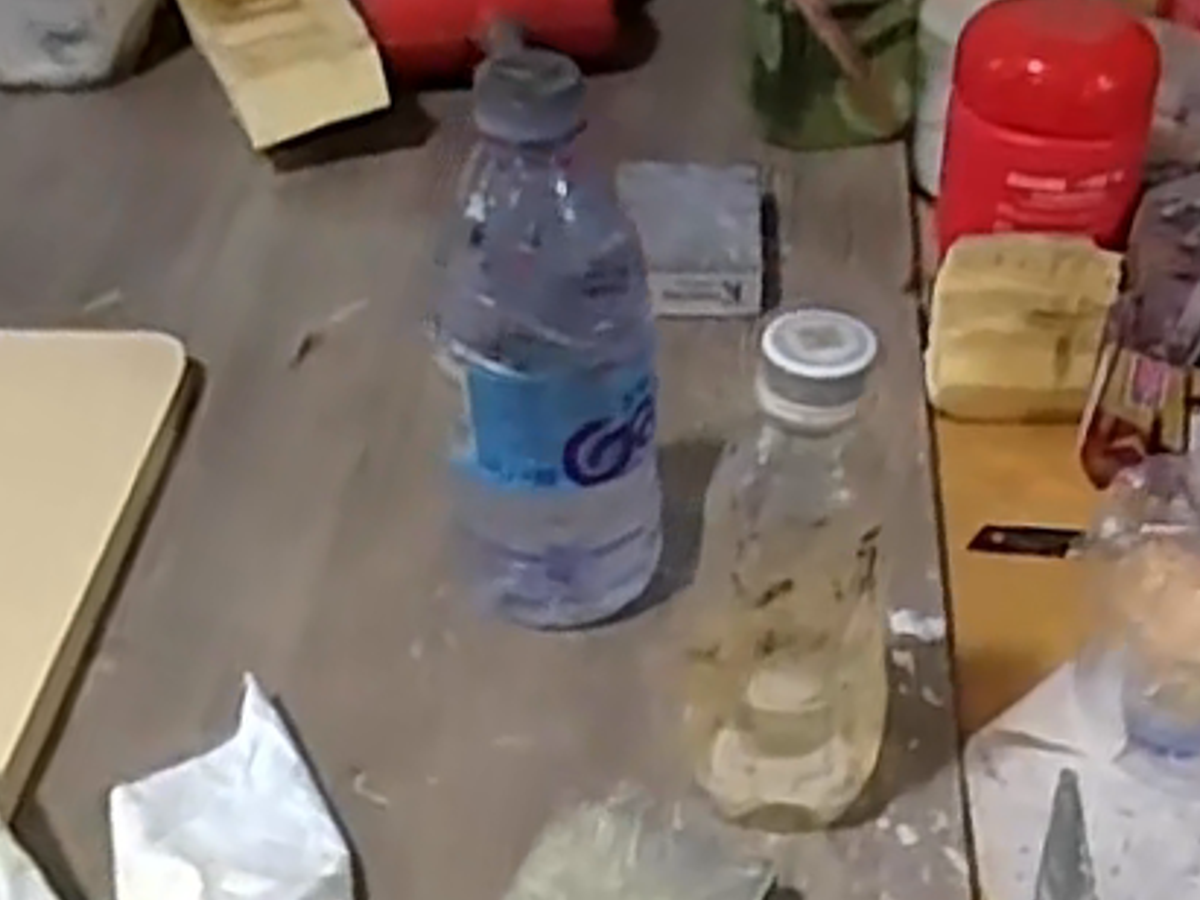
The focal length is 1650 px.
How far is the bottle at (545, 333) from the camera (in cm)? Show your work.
Edges: (537, 46), (552, 631)
Physical size ≈ 19.0 cm
Apparent size = sqrt((552 - 537)^2 + (631 - 46)^2) = 585 px
Depth = focal length * physical size / apparent size = 1650 * 19.0 / 585 = 53.6 cm
